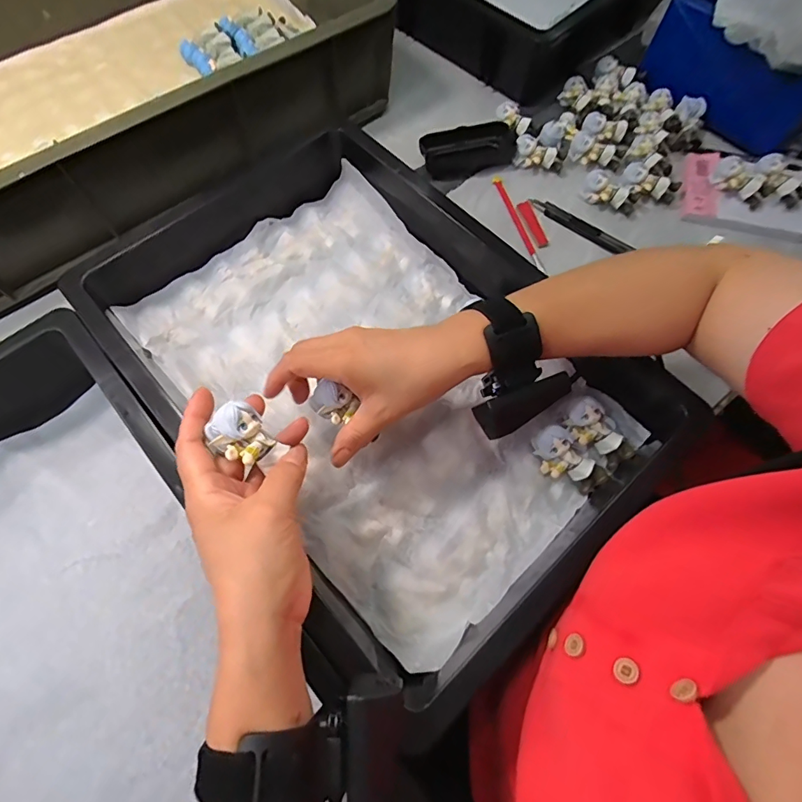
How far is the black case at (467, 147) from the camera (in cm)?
56.4
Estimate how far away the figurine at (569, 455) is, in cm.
38.2
